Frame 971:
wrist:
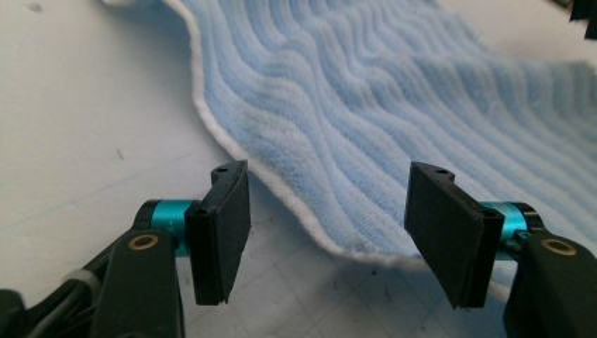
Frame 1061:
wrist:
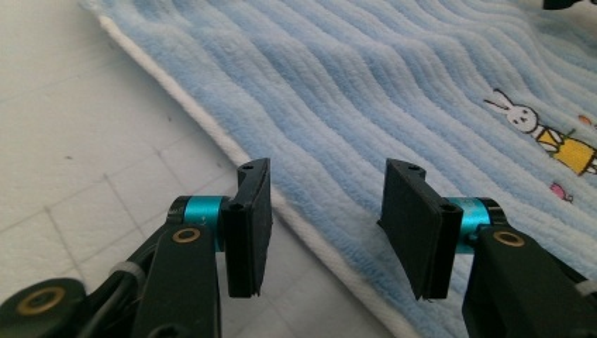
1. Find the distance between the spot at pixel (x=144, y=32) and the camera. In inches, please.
Depth: 5.3 in.
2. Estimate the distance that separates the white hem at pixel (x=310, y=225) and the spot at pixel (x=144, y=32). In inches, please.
My estimate is 4.4 in.
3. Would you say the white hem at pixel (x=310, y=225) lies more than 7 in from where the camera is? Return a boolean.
false
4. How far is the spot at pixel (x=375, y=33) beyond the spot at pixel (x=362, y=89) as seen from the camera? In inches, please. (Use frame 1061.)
About 1.3 in.
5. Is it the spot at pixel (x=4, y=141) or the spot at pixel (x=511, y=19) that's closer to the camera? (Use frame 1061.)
The spot at pixel (x=4, y=141), by the look of it.
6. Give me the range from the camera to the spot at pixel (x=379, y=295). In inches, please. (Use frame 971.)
Estimated at 4.4 in.
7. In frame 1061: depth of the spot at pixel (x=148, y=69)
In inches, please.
Maybe 5.2 in.
